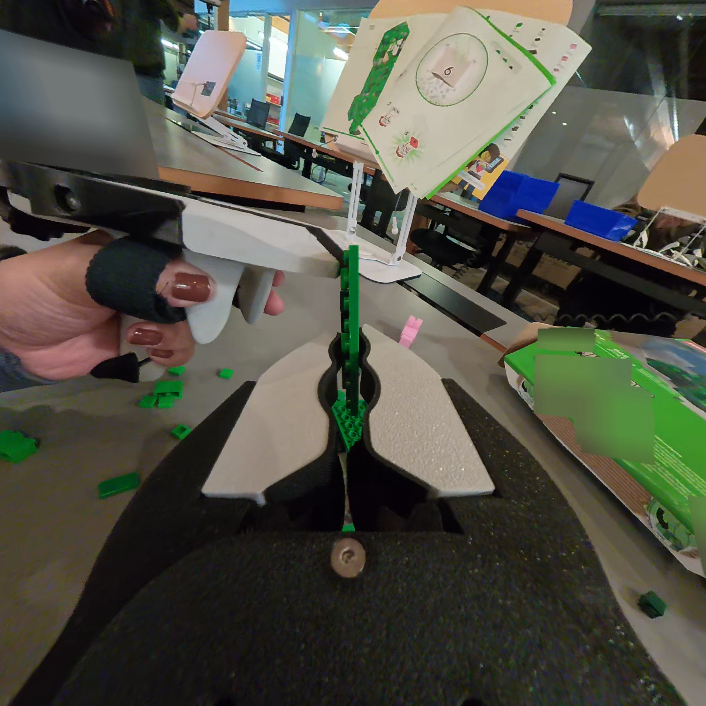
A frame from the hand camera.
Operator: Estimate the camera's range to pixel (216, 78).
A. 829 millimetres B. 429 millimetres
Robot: A. 829 millimetres
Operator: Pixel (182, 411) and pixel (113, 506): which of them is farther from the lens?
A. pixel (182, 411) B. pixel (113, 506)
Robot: A. pixel (182, 411)
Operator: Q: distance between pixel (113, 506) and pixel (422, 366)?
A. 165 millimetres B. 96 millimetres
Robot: A. 165 millimetres
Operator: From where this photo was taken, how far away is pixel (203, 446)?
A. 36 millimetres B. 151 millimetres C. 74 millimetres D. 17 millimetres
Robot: C. 74 millimetres
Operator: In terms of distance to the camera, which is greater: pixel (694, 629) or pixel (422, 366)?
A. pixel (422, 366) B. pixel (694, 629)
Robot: B. pixel (694, 629)
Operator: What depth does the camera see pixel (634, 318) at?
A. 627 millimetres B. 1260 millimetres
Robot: B. 1260 millimetres
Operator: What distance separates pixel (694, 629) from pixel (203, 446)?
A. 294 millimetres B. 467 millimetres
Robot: A. 294 millimetres
